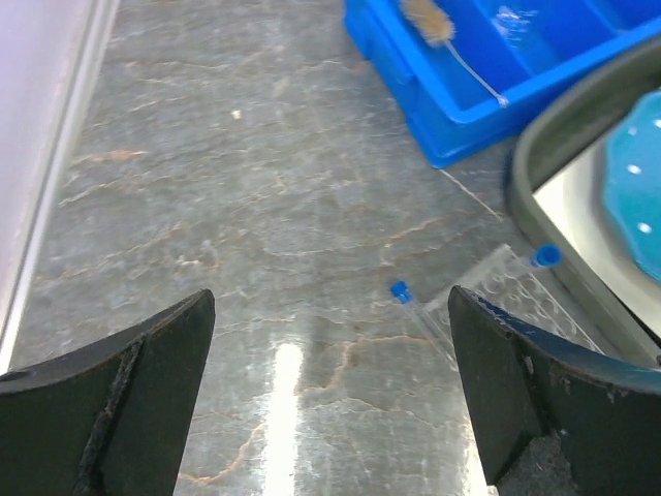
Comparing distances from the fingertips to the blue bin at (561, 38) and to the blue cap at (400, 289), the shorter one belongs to the blue cap.
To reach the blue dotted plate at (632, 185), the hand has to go right.
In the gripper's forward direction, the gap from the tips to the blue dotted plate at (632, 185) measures 153 millimetres.
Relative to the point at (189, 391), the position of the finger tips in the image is higher.
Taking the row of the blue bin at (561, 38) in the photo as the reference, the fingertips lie below it.
